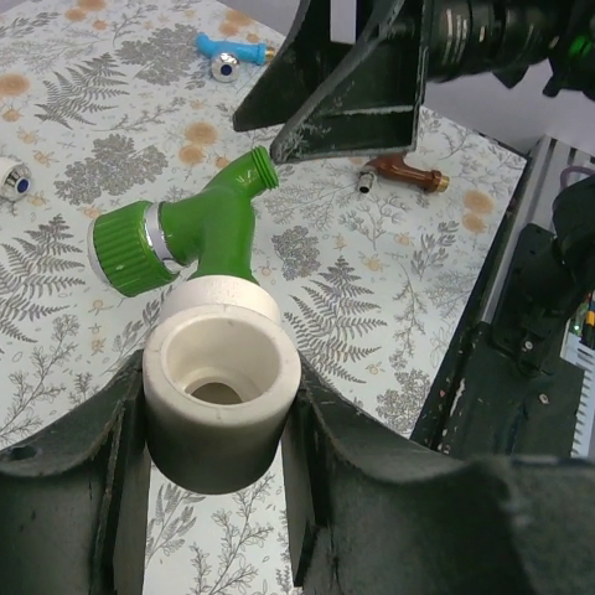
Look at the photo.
In reality, the white fitting is 3.3 centimetres wide.
Tip to tip, the white fitting measures about 5.6 centimetres.
The camera sees the reddish-brown faucet at a depth of 58.4 centimetres.
The camera sees the white fitting at a depth of 12.4 centimetres.
